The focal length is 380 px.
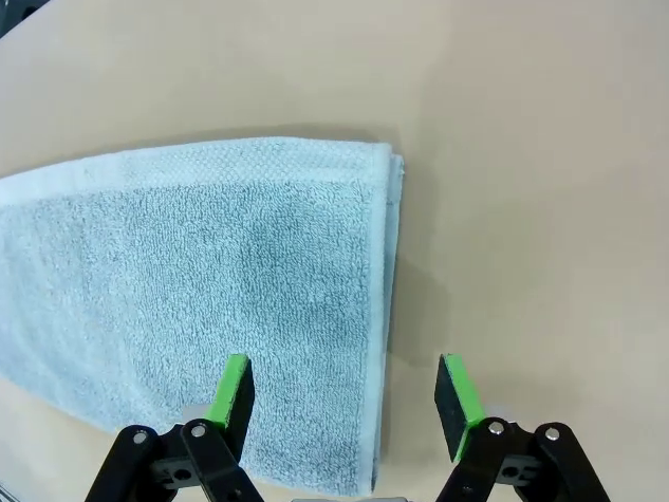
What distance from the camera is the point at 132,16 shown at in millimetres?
149

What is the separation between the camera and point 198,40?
0.146 m

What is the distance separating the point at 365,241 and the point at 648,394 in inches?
6.73

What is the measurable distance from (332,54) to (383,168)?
0.167ft

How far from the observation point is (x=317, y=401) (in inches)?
6.65

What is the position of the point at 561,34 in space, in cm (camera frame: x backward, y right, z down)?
(-11.4, 8.8, -8.5)

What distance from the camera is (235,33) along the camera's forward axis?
5.61 inches

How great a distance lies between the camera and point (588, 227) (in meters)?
0.132

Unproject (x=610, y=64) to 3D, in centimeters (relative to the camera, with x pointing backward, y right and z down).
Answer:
(-11.2, 11.0, -7.5)

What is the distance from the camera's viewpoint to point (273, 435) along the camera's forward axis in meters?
0.180

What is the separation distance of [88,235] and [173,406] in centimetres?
10.6

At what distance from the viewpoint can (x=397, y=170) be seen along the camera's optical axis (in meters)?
0.139

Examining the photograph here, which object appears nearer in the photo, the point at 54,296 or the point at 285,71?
the point at 285,71

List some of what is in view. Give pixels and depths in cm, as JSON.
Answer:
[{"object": "towel", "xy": [209, 273], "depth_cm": 16.4}]

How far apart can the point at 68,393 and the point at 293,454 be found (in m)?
0.180

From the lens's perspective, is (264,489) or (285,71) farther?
(264,489)

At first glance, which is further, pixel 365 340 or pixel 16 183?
pixel 16 183

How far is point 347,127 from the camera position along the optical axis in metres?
0.144
